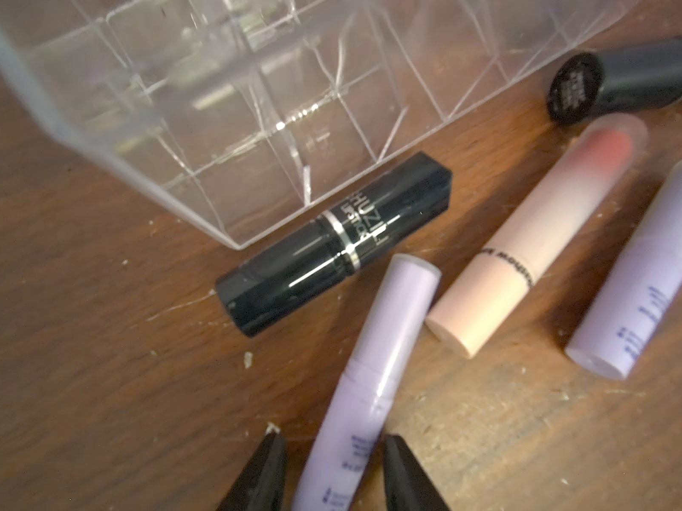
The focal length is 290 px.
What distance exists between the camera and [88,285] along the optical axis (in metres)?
0.09

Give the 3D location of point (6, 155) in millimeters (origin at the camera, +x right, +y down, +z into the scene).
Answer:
(-113, -32, 95)

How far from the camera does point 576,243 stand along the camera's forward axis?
0.12m

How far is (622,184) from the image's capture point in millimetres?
121

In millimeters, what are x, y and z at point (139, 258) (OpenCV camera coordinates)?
(-69, 1, 96)

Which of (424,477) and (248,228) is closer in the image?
(424,477)

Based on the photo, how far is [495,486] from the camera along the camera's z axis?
0.329 ft

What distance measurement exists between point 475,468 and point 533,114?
0.13 meters

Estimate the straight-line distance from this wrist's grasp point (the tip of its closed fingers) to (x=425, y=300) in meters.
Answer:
0.05

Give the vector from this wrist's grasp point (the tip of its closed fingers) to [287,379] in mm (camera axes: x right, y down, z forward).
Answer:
(-15, -17, 5)

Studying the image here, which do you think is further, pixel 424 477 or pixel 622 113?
pixel 622 113

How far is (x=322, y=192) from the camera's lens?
0.10 m

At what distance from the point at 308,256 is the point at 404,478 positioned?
6.0 cm

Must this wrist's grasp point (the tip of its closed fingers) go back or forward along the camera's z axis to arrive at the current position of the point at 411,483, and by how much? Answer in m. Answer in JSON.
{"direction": "back", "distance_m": 0.025}

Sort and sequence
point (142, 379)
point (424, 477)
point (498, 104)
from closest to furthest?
point (424, 477)
point (142, 379)
point (498, 104)

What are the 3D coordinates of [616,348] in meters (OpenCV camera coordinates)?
(0.089, 0.028, 0.094)

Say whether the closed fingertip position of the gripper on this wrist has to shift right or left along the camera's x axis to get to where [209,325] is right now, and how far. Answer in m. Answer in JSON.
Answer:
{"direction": "left", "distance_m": 0.042}

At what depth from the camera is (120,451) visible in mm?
87

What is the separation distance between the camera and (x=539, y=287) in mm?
111

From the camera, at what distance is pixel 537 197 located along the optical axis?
0.10 meters

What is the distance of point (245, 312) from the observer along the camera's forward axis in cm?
8.1

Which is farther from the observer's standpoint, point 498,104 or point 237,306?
point 498,104

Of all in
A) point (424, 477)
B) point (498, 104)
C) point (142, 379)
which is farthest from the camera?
point (498, 104)

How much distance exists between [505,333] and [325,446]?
2.96 inches

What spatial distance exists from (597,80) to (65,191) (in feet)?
0.60

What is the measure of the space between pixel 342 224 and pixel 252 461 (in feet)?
0.22

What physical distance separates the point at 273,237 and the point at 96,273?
0.197 feet
